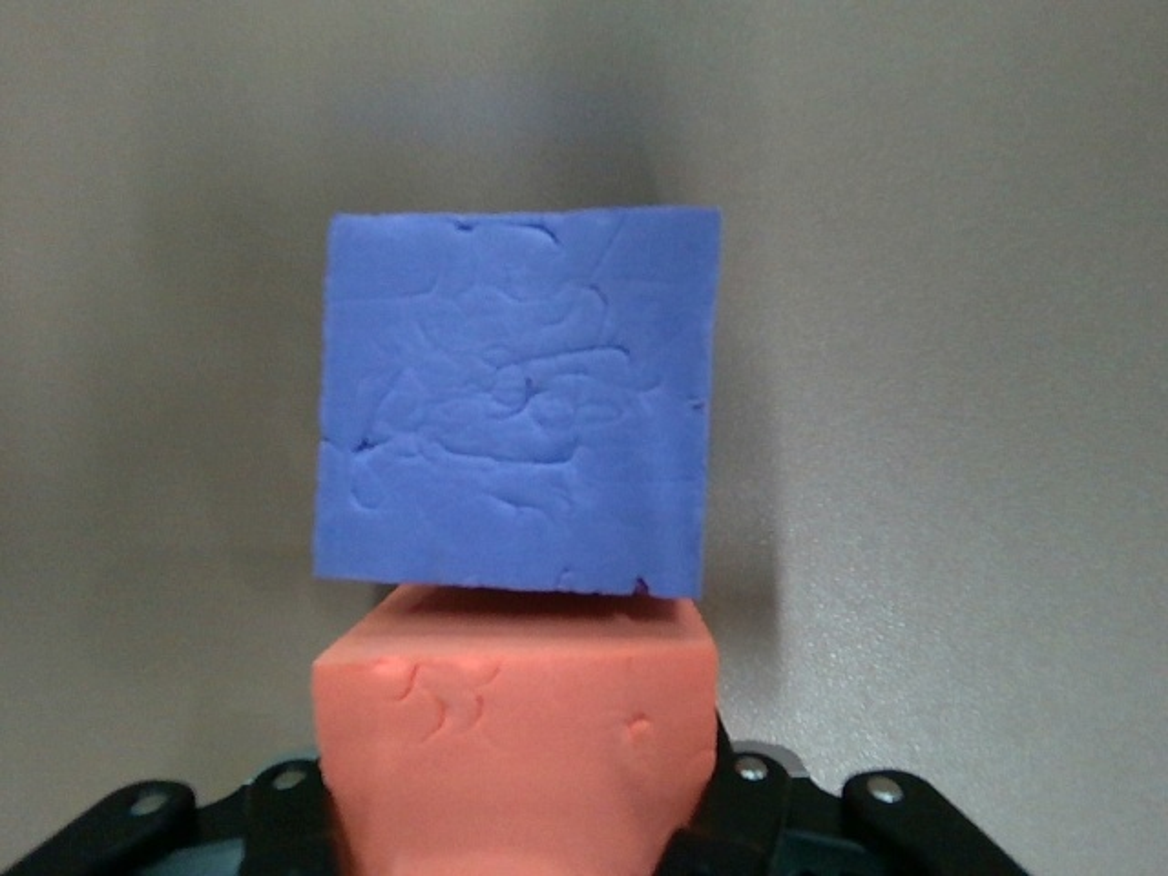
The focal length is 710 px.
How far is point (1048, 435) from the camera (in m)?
0.15
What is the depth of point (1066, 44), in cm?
15.5
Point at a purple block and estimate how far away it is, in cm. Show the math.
Position in the image: (517, 400)
Edge pixels: (323, 387), (707, 403)
Size in the image = √((707 − 323)² + (403 − 387)²) = 384 px
Physical size ≈ 5.9 cm
Distance from the camera = focal length × physical size / size in the image = 710 × 5.9 / 384 = 10.9 cm
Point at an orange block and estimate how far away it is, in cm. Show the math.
Position in the image: (508, 734)
Edge pixels: (318, 730), (714, 730)
Size in the image = 714 − 318 = 396 px
Physical size ≈ 5.9 cm
Distance from the camera = focal length × physical size / size in the image = 710 × 5.9 / 396 = 10.6 cm
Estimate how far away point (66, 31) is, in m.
0.18
